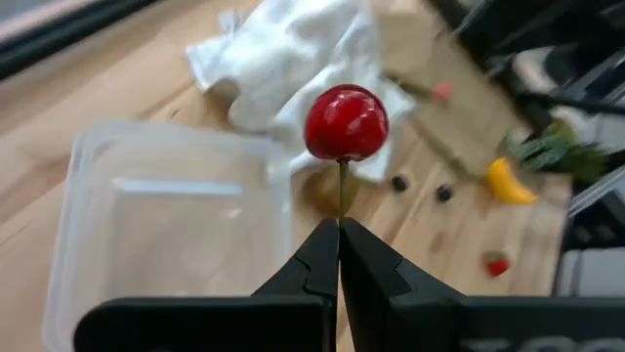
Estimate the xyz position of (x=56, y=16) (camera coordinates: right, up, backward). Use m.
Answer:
(-0.253, 0.159, -0.307)

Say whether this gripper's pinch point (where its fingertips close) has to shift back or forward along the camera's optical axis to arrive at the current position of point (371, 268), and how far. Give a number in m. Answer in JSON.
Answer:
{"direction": "back", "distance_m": 0.040}

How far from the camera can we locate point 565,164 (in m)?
0.566

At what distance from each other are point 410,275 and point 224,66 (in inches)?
12.26

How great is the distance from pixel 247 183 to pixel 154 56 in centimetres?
17.4

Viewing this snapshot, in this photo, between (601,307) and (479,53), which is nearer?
(601,307)

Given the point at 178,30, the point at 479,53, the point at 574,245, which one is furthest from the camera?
the point at 574,245

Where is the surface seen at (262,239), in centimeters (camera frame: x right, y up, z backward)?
(-5.7, -6.6, -34.7)

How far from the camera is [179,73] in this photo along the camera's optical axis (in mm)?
358

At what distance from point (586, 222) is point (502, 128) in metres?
0.389

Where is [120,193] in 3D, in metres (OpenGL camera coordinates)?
(-0.182, -0.013, -0.295)

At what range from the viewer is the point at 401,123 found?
498 mm

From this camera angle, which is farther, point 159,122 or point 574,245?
point 574,245

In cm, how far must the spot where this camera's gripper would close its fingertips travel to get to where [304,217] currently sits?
26.8

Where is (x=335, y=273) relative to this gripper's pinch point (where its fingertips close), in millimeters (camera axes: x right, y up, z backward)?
(-6, -1, 42)

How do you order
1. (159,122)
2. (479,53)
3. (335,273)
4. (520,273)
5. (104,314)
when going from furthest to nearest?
1. (479,53)
2. (520,273)
3. (159,122)
4. (335,273)
5. (104,314)

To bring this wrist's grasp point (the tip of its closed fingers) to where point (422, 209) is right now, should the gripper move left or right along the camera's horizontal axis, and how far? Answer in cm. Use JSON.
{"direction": "right", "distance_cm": 15.0}

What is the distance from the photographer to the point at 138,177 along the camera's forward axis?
0.306 m

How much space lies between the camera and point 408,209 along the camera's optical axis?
0.456m

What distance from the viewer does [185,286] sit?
300 millimetres

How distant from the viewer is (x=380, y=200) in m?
0.436

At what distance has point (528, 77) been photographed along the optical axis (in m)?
0.672

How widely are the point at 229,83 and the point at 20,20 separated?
19.8 centimetres

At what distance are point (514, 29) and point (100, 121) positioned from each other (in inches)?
27.34

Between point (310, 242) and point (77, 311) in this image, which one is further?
point (77, 311)

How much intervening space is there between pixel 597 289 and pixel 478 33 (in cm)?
284.8

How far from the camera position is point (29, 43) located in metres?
0.292
